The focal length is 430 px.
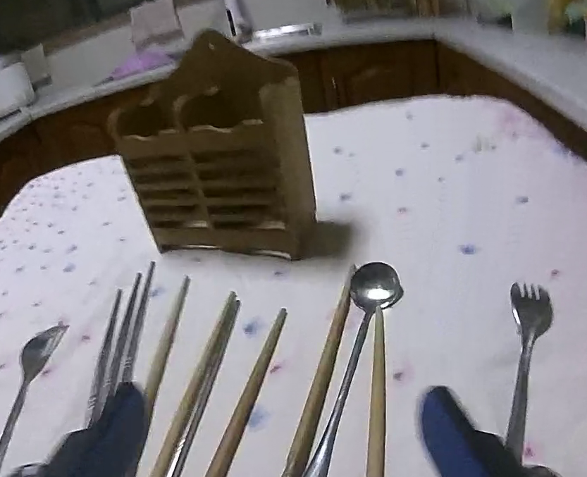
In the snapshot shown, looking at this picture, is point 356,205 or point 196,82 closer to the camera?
point 196,82

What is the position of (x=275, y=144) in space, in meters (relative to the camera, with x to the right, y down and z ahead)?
(-0.013, -0.066, 0.303)

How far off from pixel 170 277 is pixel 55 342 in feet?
0.373

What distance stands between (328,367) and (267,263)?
0.406 ft

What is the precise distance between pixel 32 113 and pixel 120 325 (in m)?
1.444

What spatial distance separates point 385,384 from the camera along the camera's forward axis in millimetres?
232

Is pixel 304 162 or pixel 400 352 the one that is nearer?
pixel 400 352

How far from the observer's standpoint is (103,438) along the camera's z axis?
77mm

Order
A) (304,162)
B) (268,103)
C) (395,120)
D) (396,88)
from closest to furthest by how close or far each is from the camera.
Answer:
1. (268,103)
2. (304,162)
3. (395,120)
4. (396,88)

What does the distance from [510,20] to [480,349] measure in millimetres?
1195

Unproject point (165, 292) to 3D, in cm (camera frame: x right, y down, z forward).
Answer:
(-10.4, 4.3, 34.1)

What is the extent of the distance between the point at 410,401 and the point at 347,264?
13.6 cm

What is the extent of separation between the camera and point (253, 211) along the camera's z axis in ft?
1.121

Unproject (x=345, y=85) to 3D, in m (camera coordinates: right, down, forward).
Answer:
(0.161, -0.473, 1.279)

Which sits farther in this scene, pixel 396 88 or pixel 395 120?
pixel 396 88

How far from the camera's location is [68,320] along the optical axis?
33.0 cm

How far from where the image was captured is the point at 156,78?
4.249 ft

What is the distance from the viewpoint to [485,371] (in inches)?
8.83

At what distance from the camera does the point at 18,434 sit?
23.1 cm

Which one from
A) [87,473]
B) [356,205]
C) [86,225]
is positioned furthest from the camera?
[86,225]

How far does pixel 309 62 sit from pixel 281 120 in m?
1.046

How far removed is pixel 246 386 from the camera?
24.8 cm

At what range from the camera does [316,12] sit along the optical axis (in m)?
1.623
